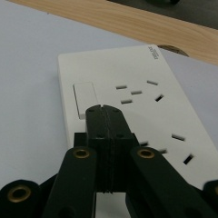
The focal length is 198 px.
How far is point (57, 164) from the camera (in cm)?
13.3
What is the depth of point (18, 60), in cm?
18.9
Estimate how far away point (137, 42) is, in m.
0.204
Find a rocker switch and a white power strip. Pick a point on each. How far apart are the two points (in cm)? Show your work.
Rocker switch: at (85, 98), depth: about 13.3 cm
White power strip: at (129, 99), depth: about 13.2 cm
Difference in the image plane: about 3.0 cm
Depth difference = 13.3 - 13.2 = 0.1 cm
Distance = sqrt(difference in the image plane^2 + depth difference^2) = sqrt(3.0^2 + 0.1^2) = 3.0 cm
